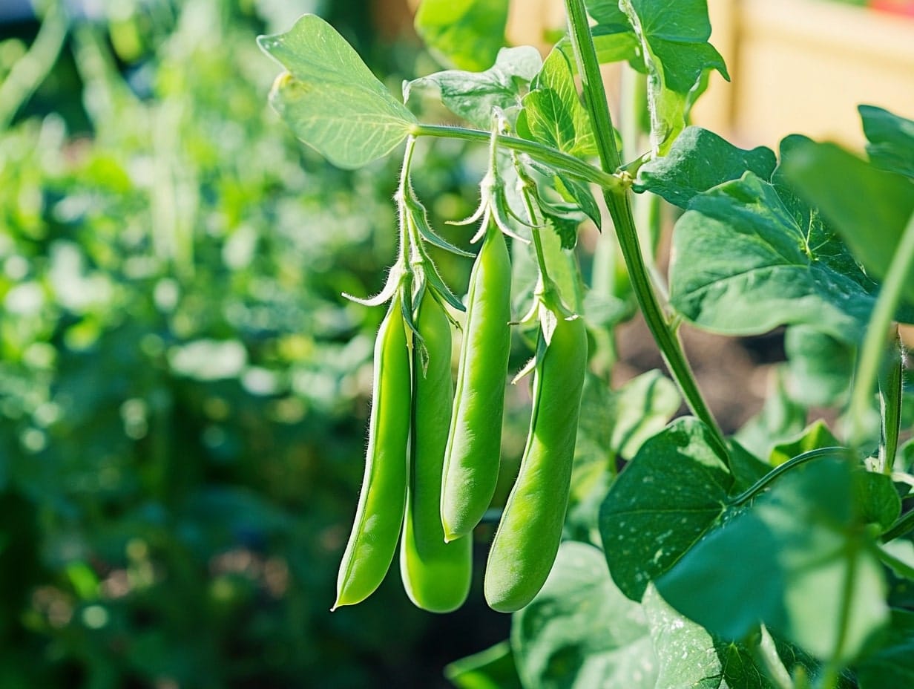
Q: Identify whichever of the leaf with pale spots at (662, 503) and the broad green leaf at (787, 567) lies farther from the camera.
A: The leaf with pale spots
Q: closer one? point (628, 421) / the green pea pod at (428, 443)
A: The green pea pod at (428, 443)
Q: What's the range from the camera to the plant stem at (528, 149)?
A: Around 369 mm
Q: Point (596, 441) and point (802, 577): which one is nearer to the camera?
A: Point (802, 577)
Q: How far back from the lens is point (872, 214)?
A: Around 302 mm
